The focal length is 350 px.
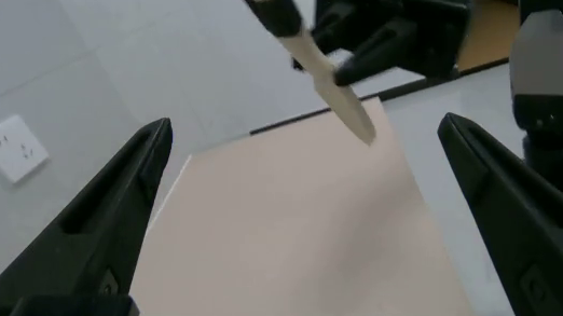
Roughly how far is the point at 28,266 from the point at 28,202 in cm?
69.7

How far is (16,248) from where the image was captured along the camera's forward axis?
58.8cm

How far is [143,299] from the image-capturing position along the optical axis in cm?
65.5

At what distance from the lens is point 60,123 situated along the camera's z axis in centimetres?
78.1

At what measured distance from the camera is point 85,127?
2.806 ft

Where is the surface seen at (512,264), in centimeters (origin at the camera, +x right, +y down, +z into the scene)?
(5.9, 2.7, 9.1)

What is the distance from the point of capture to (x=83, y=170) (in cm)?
79.9

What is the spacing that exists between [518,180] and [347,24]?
0.725 ft

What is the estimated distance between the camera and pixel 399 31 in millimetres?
256

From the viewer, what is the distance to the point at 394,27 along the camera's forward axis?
259mm

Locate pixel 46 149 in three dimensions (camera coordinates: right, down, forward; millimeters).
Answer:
(-478, -18, 721)

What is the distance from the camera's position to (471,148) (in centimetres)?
10.9

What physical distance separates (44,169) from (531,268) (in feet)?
2.650

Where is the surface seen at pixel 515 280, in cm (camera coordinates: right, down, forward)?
(5.9, 3.1, 9.0)

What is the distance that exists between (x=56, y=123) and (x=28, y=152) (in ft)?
0.382

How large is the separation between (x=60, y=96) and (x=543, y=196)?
93.2 centimetres

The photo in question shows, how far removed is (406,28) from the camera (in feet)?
0.847
